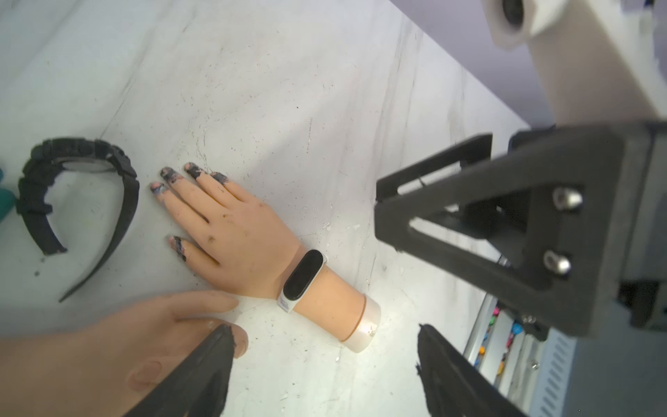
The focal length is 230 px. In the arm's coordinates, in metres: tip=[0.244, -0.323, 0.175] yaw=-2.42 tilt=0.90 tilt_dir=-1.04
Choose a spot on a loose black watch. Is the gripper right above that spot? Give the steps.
Loose black watch: pixel (73, 148)
Spot straight below the gripper: (290, 323)
Offset right in the image ≈ -0.194 m
Offset up in the image ≈ 0.126 m
Image right, in the arm's axes = (cos(yaw), sin(yaw)) = (cos(-2.42), sin(-2.42)) = (-0.751, -0.661)
Image up, in the arm's axes = (-sin(yaw), cos(yaw)) = (0.661, -0.751)
Move = offset right × image right + offset up × image up = -0.194 × (-0.751, -0.661) + 0.126 × (0.661, -0.751) = (0.229, 0.034) m
New position = tip + move = (0.244, -0.323) + (0.229, 0.034) = (0.473, -0.289) m
Length of the move = √(0.229² + 0.034²) = 0.232 m
Lined up (within 0.02 m)? 0.232 ≥ 0.02, so no
